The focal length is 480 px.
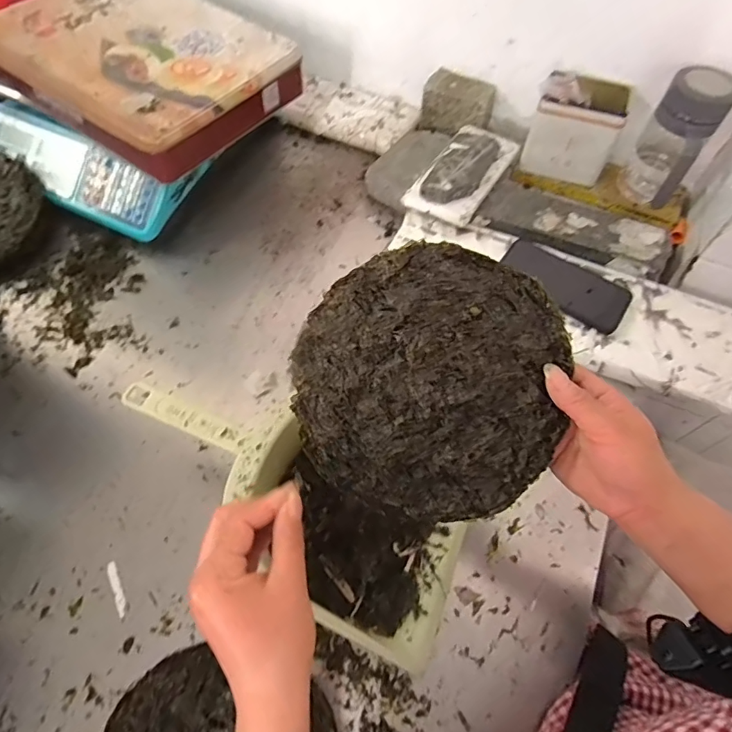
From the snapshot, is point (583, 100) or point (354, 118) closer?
point (583, 100)

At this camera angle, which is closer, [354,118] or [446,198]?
[446,198]

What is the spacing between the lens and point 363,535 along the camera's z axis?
464 mm

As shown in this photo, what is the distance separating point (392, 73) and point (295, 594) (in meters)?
0.82

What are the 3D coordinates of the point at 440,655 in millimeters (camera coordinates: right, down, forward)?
(69, 266, 439)

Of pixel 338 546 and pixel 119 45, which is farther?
pixel 119 45

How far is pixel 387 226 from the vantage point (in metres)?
0.73

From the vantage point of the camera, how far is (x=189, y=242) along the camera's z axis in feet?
2.31

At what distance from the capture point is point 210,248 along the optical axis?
0.69 metres

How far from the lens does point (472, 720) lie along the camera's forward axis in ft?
1.36

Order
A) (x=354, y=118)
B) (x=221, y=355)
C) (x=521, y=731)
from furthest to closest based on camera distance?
(x=354, y=118) → (x=221, y=355) → (x=521, y=731)

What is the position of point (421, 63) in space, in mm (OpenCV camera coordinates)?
(90, -490, 775)

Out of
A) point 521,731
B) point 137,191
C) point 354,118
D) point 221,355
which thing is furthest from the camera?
point 354,118

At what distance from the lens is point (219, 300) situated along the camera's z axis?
25.43 inches

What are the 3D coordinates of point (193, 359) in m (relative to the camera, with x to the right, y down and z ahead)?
(-0.216, -0.008, 0.600)

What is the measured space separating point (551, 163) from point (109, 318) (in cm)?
66.4

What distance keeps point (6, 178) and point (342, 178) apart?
48.4 centimetres

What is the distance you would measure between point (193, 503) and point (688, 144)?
0.73m

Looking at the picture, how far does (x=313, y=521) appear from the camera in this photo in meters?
0.47

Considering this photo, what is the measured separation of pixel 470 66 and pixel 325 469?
2.300ft

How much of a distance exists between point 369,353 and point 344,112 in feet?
2.10

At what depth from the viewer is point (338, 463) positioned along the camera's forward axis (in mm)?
356

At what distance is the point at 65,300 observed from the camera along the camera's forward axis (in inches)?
25.11
